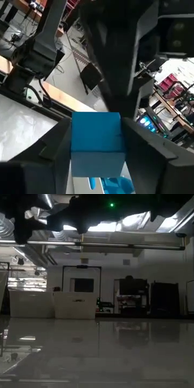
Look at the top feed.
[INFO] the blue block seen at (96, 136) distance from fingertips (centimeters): 1.2
